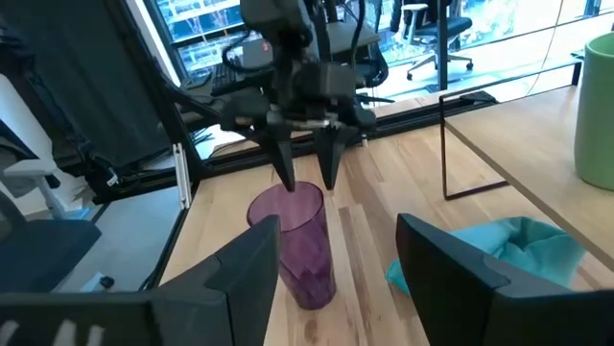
side offset from the jaws to the purple tumbler = Left by 1.9 cm
hand lateral shift for the cloth at 525,241 = Right by 26.8 cm
the green cup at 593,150 sideways distance from gripper = Right by 24.2 cm
Up or down in image to aim the jaws at the purple tumbler = Down
tool tip to the green cup along axis = 17.3 cm
the cloth at 525,241 along-axis offset from the gripper tips = 25.5 cm
the purple tumbler camera depth = 36.8 cm
